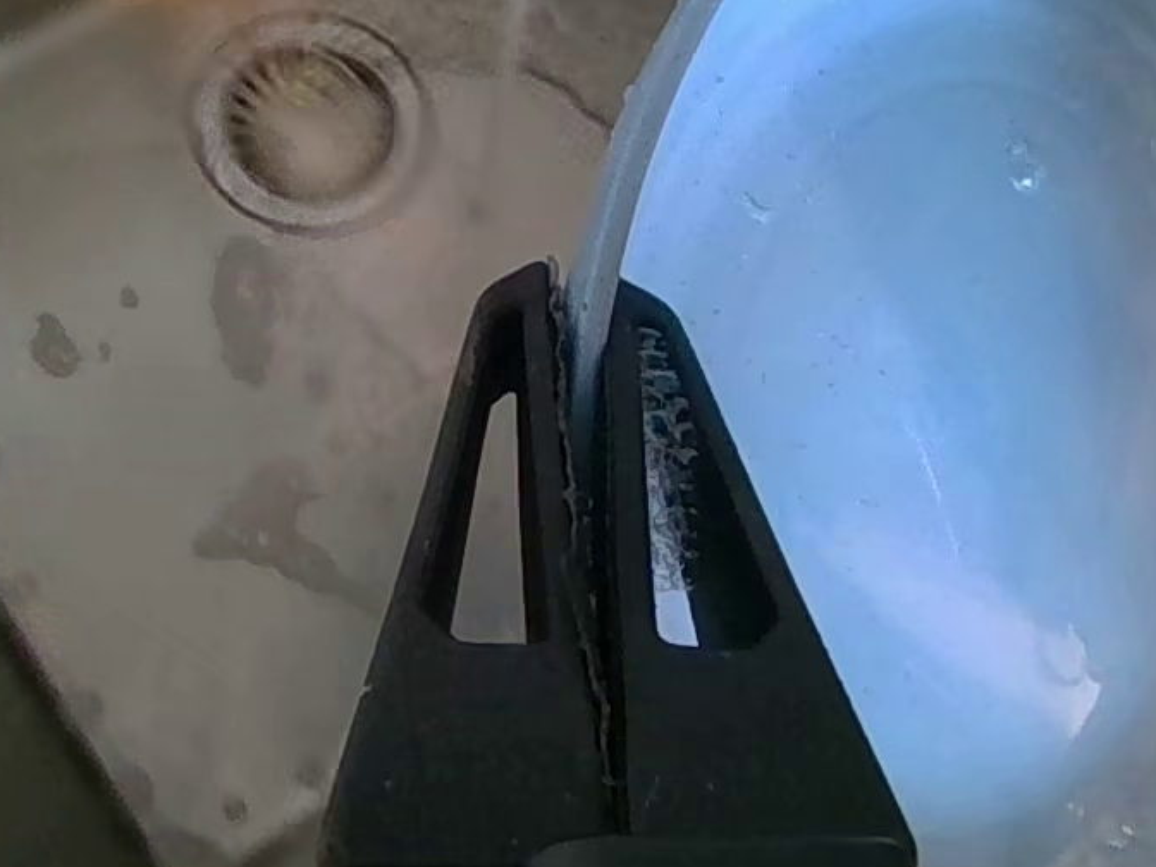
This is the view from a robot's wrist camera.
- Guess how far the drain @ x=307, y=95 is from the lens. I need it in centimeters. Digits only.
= 55.4
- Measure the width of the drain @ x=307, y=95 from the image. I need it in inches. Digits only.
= 4.4
